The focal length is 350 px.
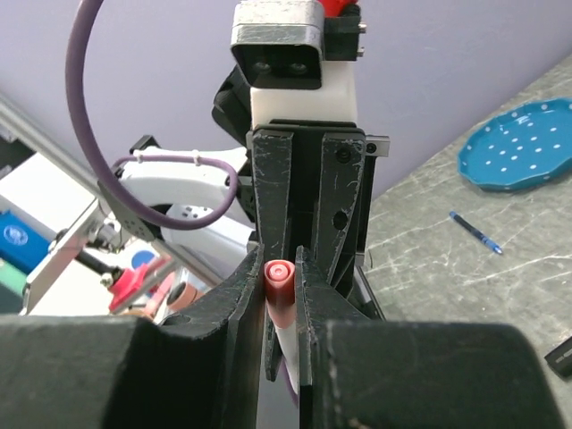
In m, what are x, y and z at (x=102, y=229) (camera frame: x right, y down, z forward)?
(-0.494, 0.043, 0.905)

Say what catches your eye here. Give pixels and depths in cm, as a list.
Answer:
- blue pen (475, 232): 51.0 cm
- blue plate (518, 147): 56.2 cm

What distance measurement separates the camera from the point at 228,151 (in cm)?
38.4

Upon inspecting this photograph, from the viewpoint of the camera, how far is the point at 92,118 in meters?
0.652

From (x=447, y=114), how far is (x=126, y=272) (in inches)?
47.30

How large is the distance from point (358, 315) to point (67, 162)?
0.724 m

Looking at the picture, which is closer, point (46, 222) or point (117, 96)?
point (117, 96)

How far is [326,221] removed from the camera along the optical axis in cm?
17.9

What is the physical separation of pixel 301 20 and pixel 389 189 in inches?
24.40

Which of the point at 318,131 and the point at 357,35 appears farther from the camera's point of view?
the point at 318,131

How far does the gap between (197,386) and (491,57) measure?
0.809m

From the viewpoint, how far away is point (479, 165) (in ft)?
1.945

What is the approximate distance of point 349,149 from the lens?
6.79 inches

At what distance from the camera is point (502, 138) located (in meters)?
0.603

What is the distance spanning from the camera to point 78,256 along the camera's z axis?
122.3cm

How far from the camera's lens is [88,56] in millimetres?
606

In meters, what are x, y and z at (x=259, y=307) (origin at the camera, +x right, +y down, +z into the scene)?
(-0.011, 0.030, 0.112)

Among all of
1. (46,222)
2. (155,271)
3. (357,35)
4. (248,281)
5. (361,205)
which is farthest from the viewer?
(46,222)
